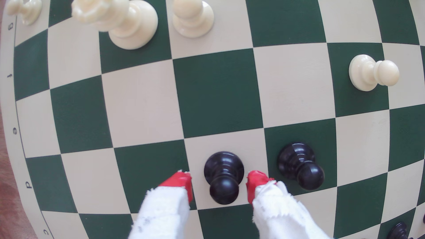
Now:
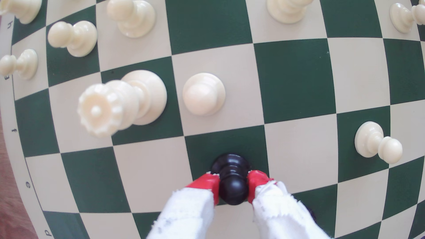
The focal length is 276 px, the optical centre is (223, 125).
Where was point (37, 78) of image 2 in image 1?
[38, 22]
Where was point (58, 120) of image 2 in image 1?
[52, 56]
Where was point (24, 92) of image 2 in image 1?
[25, 36]
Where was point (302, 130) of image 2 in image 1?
[292, 56]
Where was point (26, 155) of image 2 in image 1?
[17, 99]
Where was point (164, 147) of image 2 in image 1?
[151, 72]
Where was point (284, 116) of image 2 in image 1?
[273, 42]
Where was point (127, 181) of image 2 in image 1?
[111, 112]
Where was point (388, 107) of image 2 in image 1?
[380, 45]
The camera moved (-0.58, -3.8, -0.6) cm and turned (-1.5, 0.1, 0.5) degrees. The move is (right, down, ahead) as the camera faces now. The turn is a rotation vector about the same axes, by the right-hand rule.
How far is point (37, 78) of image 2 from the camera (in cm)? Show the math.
In image 1: (38, 22)
Lens distortion: too large to triangulate
Depth by eye ≈ 12.0 cm
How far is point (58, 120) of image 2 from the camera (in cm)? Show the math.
In image 1: (52, 56)
Lens distortion: too large to triangulate
Depth by eye ≈ 12.5 cm
